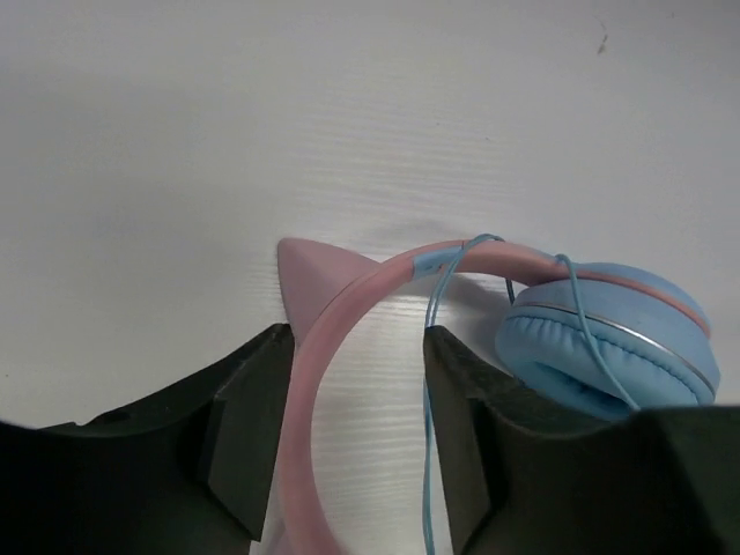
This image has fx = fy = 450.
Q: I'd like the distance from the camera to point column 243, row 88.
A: 8.8 inches
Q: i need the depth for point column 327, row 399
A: 7.9 inches
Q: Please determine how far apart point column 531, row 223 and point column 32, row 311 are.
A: 9.4 inches
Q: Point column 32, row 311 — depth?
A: 7.0 inches
